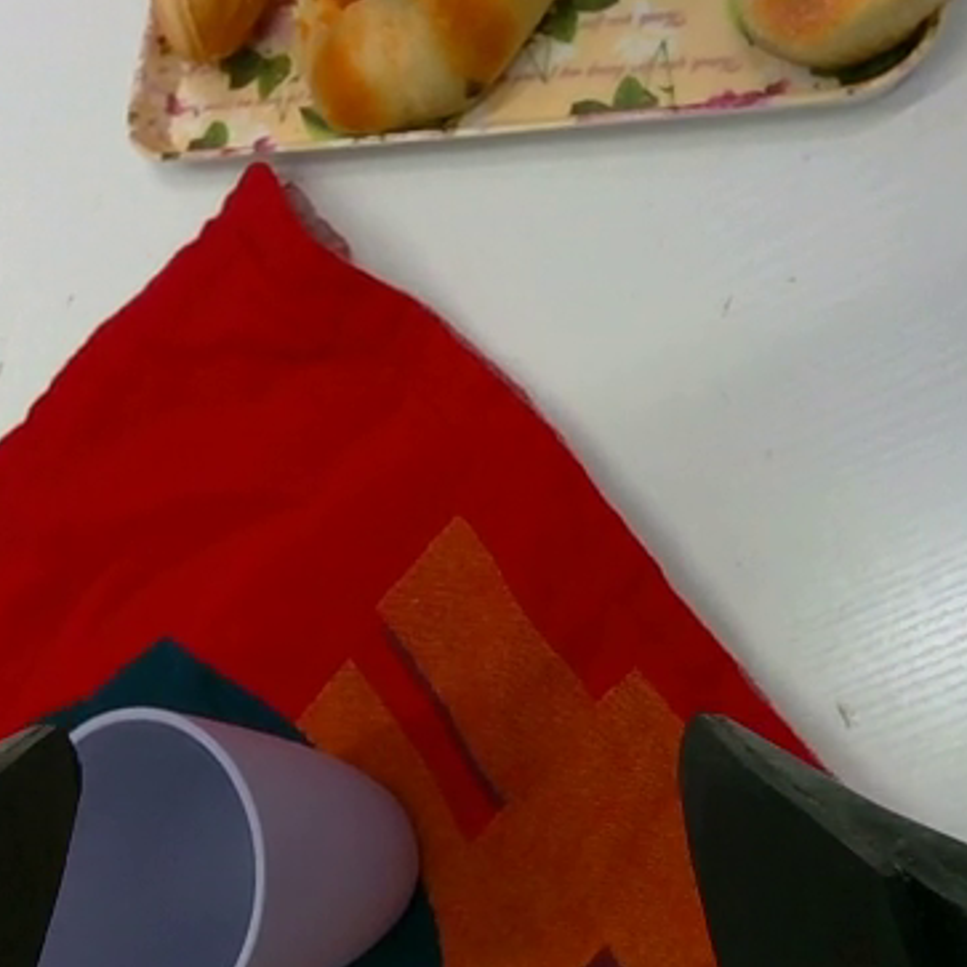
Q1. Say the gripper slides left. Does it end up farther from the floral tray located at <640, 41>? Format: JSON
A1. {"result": true}

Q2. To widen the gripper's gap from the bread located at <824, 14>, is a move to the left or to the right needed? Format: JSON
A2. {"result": "left"}

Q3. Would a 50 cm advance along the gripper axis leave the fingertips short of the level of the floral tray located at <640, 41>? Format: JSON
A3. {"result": false}

